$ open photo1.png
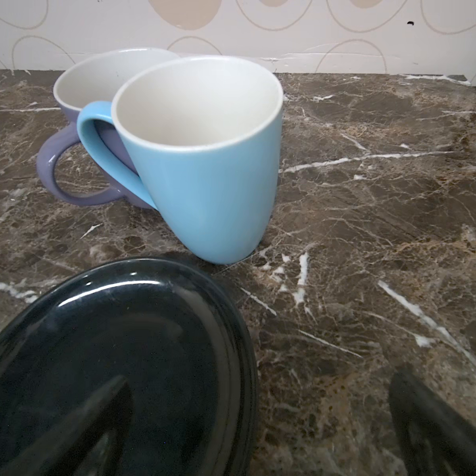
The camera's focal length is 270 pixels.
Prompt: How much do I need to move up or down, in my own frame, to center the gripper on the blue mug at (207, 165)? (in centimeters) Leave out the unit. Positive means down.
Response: -6.2

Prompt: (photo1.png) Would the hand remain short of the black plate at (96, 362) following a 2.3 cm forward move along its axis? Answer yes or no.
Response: Yes.

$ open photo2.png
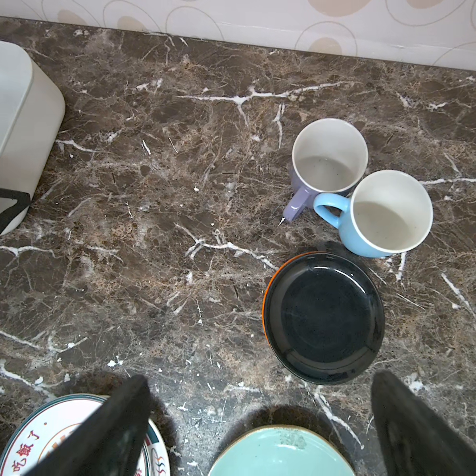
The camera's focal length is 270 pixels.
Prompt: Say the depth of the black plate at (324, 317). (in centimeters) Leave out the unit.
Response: 35.1

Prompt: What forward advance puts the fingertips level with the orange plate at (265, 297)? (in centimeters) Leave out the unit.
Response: 21.5

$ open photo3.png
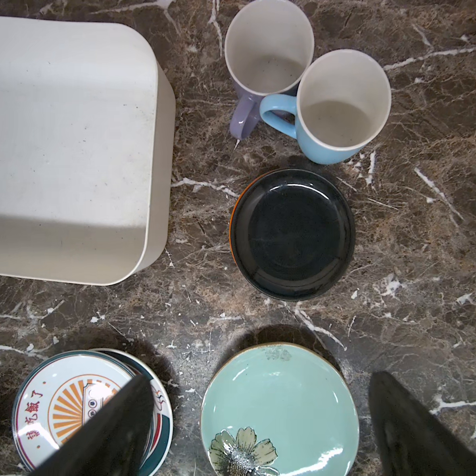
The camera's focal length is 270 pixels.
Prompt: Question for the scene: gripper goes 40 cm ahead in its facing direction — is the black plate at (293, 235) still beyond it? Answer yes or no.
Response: No.

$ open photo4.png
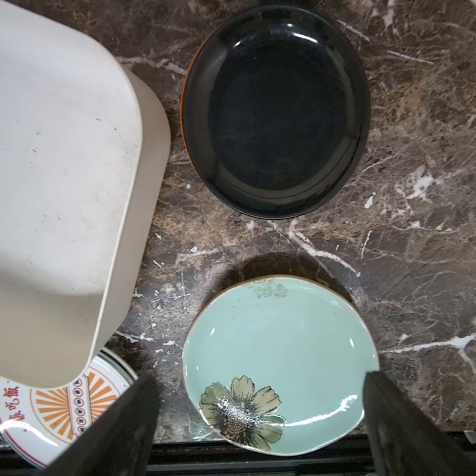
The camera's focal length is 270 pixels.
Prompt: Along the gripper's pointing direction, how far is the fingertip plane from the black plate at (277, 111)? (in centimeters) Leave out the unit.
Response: 18.8

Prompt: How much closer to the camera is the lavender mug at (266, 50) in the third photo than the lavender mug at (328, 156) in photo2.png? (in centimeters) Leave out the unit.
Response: 6.3

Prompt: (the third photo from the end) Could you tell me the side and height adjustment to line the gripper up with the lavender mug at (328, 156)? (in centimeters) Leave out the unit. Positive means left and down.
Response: (-9.8, -1.2)

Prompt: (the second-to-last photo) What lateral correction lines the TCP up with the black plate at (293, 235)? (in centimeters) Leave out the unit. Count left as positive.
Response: -4.3

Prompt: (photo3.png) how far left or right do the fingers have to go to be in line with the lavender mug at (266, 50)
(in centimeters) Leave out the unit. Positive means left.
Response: -0.9

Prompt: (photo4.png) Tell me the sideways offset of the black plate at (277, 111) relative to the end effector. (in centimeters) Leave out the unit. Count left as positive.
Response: -1.6

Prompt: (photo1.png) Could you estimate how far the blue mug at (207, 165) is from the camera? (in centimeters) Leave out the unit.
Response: 11.2

